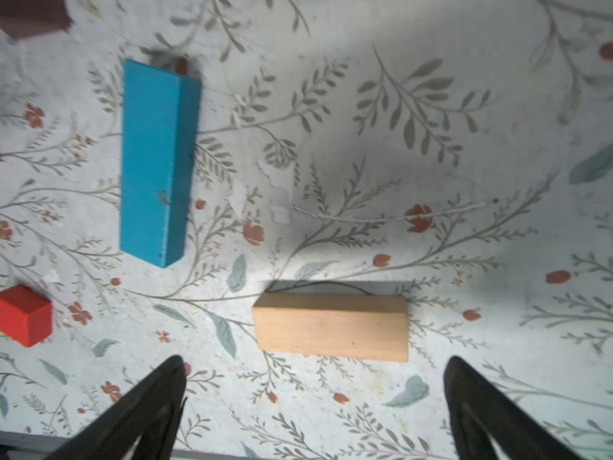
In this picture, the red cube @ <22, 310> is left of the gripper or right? Left
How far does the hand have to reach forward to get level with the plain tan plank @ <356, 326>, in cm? About 2.6 cm
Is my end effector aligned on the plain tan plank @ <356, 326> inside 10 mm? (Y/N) N
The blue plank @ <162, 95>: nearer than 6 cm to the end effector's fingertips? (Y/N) N
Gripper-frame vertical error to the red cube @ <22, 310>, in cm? Down: 4.3 cm
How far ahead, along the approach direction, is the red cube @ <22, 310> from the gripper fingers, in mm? About 74 mm
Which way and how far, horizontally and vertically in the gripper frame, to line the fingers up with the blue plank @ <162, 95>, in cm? Left: 6.5 cm, up: 8.2 cm
